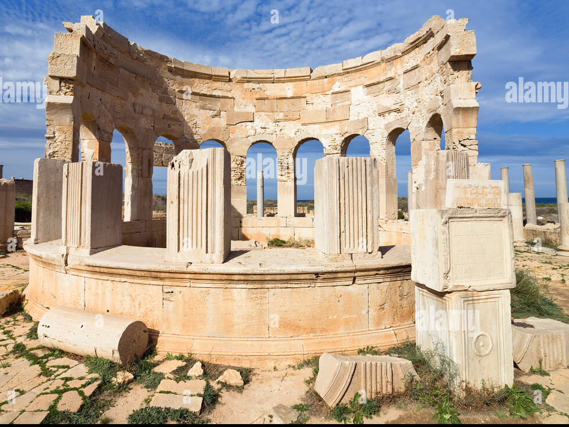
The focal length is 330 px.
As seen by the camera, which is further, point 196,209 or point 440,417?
point 196,209

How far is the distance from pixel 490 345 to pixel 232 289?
2961 millimetres

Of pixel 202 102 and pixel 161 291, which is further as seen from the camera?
pixel 202 102

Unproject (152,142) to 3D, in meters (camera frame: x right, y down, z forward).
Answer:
(-4.34, -2.34, 10.55)

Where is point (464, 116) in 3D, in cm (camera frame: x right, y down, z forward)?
(431, -236, 794)

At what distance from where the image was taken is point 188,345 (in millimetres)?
4388

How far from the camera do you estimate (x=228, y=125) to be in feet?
38.6

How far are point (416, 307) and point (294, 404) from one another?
5.95 feet

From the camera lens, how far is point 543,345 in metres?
4.09

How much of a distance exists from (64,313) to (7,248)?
35.1ft

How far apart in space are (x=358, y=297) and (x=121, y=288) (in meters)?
3.32

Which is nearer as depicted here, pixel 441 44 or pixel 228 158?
pixel 228 158

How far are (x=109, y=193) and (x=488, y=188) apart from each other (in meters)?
5.49

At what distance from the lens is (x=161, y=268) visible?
4.37m

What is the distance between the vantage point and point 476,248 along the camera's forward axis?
354 cm

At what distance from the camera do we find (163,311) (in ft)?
14.9

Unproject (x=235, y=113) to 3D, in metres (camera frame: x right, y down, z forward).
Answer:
(-1.80, -3.67, 11.76)

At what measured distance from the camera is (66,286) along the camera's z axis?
511cm

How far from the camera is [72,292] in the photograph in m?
5.04

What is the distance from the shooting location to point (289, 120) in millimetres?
11806

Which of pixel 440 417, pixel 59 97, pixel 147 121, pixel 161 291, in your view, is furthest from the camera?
pixel 147 121

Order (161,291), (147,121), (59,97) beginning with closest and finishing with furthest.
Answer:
(161,291) < (59,97) < (147,121)
